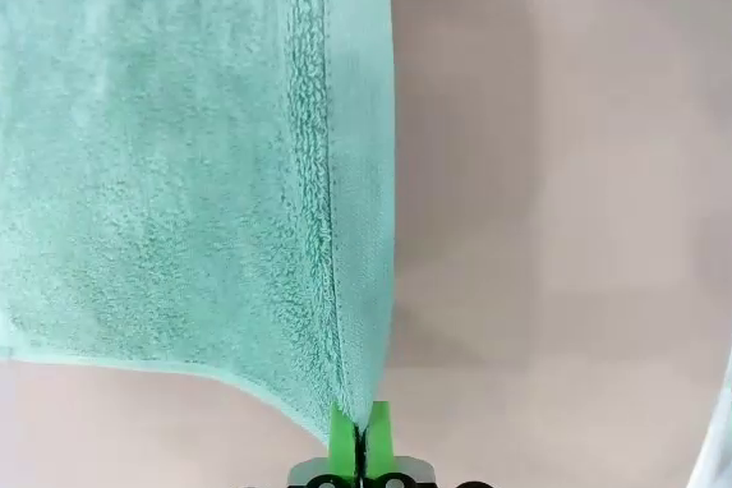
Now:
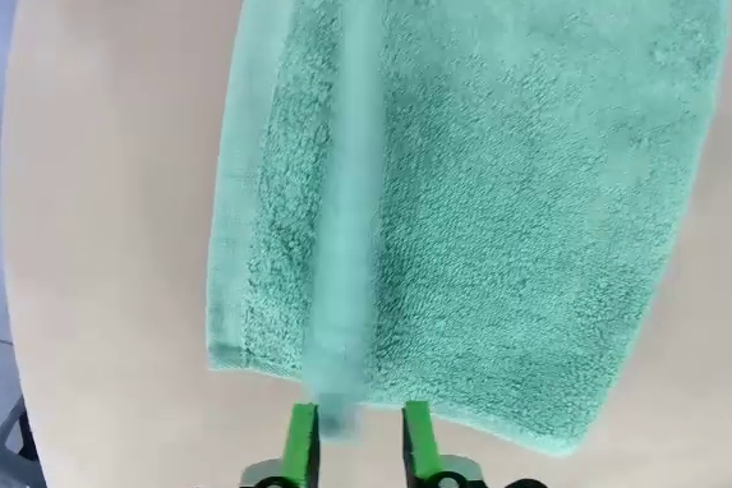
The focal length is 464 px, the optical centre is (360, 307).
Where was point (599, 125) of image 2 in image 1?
[90, 141]
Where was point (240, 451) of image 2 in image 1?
[39, 418]
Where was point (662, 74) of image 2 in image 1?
[116, 79]
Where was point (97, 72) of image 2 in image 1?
out of view
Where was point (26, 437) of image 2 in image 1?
out of view
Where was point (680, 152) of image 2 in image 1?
[146, 121]
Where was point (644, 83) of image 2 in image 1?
[107, 95]
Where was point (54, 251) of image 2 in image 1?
out of view
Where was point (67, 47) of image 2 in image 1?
out of view
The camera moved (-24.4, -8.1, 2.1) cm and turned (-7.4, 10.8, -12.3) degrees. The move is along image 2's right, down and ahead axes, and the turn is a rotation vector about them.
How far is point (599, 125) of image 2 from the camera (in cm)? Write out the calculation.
In image 1: (90, 141)
Lens distortion: too large to triangulate
Depth by eye ~ 14.5 cm
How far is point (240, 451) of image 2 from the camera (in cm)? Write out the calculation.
In image 1: (39, 418)
Lens distortion: too large to triangulate
Depth by eye ~ 21.9 cm
